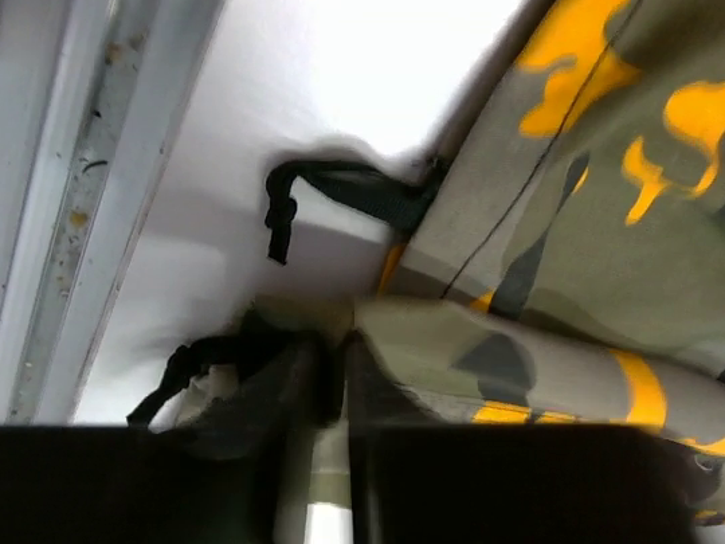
range to the spot at pixel <298, 309> - 175 millimetres
the spot at pixel <367, 361>/the spot at pixel <463, 387> farther from lens - the spot at pixel <463, 387>
farther object (the spot at pixel <673, 28> | the spot at pixel <285, 490>) - the spot at pixel <673, 28>
